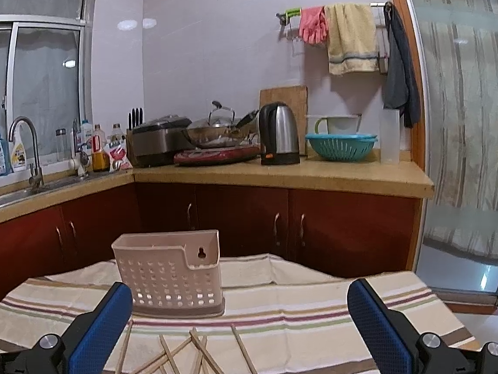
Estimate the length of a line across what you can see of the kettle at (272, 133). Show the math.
Actual size: about 13.9 cm
Endpoints: (259, 135), (297, 131)
Size in the image = sqrt((297 - 259)^2 + (135 - 131)^2) = 38 px
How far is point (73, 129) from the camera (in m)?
1.274
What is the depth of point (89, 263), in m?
0.939
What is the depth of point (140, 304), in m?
0.450
